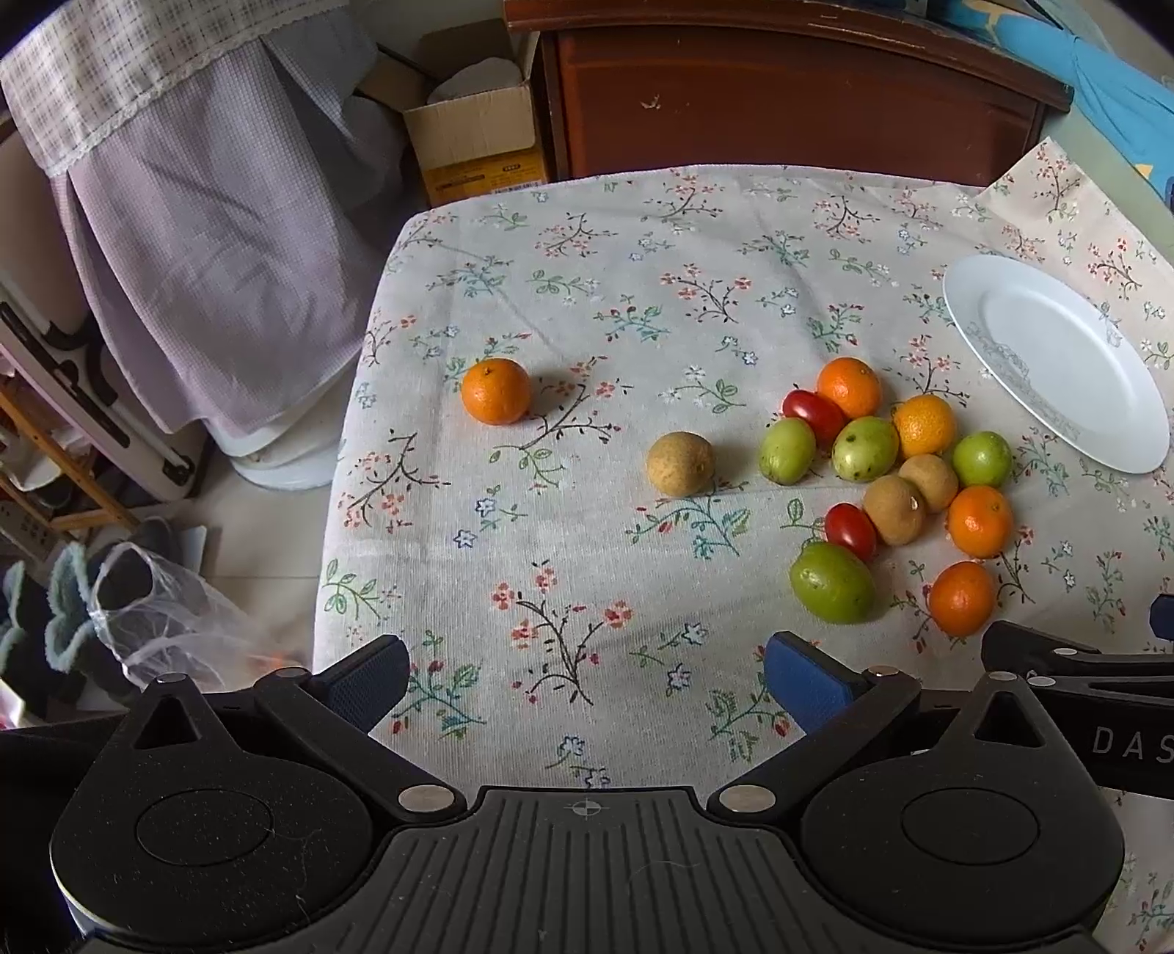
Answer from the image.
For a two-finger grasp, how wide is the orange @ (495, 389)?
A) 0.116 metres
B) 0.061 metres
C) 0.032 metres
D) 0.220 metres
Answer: C
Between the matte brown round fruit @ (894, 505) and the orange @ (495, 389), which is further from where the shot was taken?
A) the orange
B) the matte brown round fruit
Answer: A
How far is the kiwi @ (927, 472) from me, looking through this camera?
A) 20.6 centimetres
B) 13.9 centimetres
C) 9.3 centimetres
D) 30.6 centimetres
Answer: A
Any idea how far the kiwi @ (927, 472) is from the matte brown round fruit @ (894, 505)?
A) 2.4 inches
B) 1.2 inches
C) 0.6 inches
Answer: B
